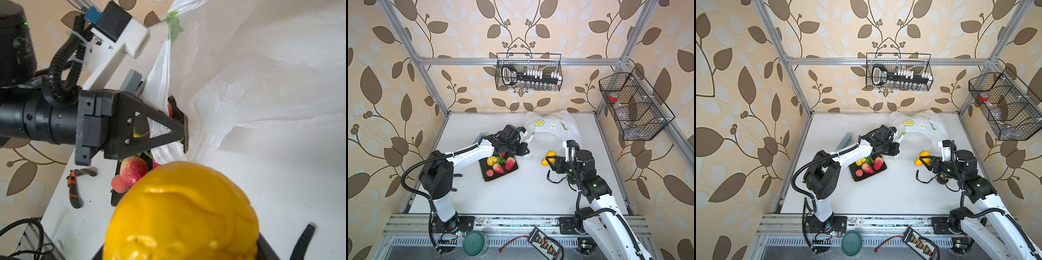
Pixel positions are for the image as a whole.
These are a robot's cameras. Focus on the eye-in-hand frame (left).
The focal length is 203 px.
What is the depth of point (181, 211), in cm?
6.7
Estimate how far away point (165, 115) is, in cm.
22.7
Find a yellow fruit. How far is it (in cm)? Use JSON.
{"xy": [181, 231], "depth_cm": 6.3}
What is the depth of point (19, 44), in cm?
17.1
